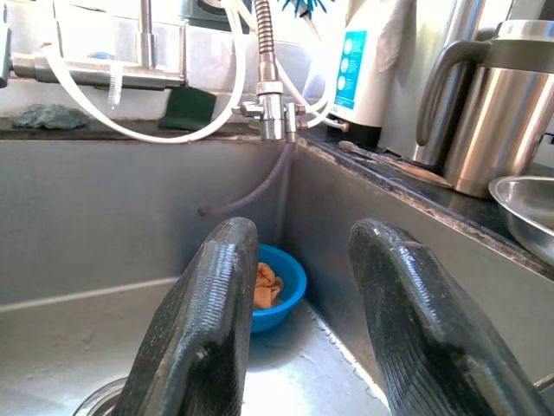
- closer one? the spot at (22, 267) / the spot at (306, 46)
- the spot at (22, 267)
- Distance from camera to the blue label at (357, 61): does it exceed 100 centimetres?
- no
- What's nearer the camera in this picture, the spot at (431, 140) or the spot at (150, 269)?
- the spot at (431, 140)
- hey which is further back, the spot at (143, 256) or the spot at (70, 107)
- the spot at (143, 256)
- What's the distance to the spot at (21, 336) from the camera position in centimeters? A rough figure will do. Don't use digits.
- forty-one centimetres
